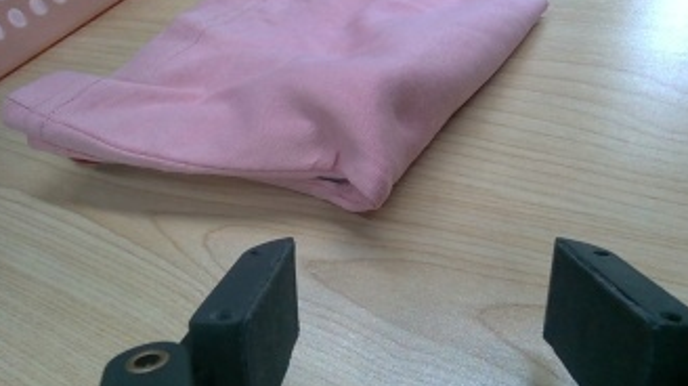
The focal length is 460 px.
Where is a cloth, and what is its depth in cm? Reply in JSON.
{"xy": [296, 78], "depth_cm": 14.9}
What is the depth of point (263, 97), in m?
0.15
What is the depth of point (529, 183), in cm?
15.8
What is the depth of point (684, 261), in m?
0.13
